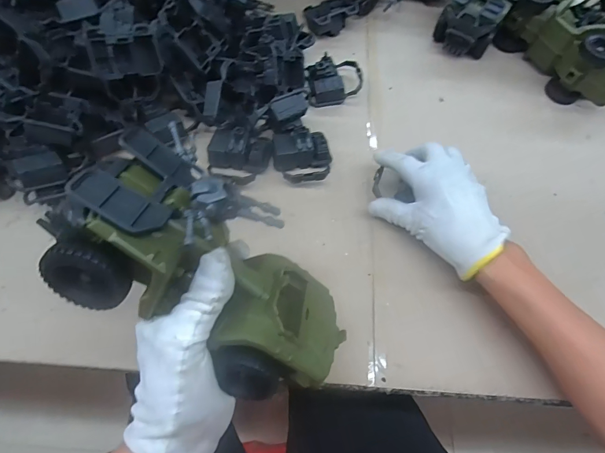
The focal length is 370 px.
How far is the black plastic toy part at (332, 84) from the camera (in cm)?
49.0
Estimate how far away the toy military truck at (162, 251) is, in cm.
23.3
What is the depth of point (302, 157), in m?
0.409
